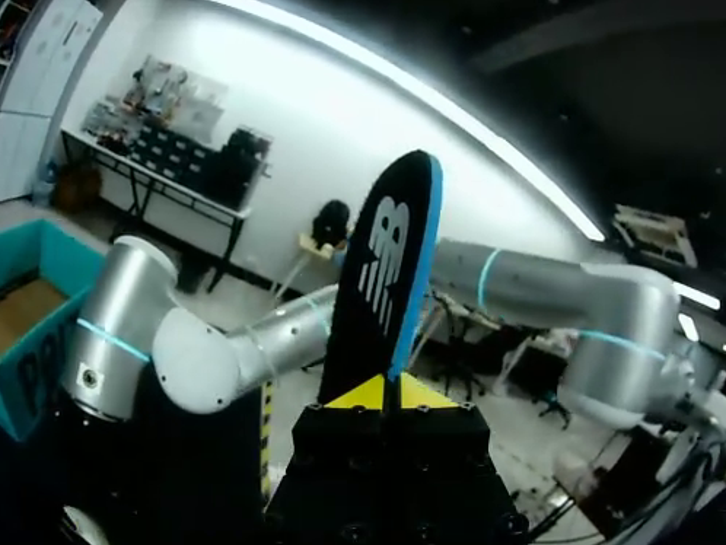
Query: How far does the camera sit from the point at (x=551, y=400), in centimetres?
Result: Approximately 326.9 centimetres.
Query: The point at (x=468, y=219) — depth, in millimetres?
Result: Approximately 3299 millimetres.
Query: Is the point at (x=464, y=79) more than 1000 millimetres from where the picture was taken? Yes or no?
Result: Yes.
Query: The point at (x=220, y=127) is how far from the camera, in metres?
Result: Approximately 2.495 metres.
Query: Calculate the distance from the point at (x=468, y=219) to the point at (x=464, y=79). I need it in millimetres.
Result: Approximately 1561 millimetres.
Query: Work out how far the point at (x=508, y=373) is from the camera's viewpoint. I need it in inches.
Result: Approximately 149.1 inches.
